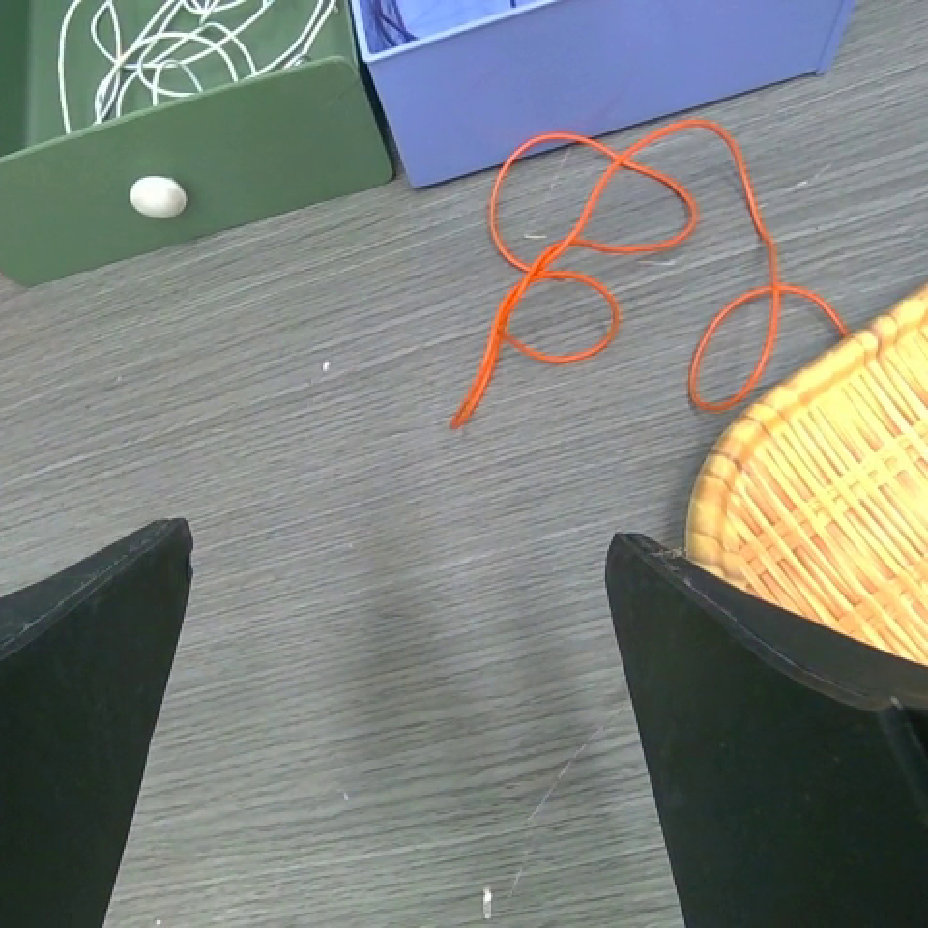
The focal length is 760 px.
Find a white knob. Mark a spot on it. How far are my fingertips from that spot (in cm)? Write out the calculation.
Where the fingertips would meet: pixel (394, 554), depth ≈ 14.9 cm
White knob: pixel (159, 198), depth ≈ 29.4 cm
Forward = object depth - fingertip depth = 29.4 - 14.9 = 14.5 cm
Right of the fingertips ≈ -9.5 cm
Down from the fingertips ≈ -12.1 cm
Straight-line distance = sqrt(forward^2 + right^2 + down^2) = sqrt(14.5^2 + (-9.5)^2 + (-12.1)^2) = 21.1 cm
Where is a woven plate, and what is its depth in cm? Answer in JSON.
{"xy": [859, 501], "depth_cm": 22.6}
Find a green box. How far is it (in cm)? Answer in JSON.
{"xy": [29, 194], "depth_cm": 29.1}
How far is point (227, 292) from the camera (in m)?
0.320
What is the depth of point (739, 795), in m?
0.092
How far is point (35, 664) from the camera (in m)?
0.091
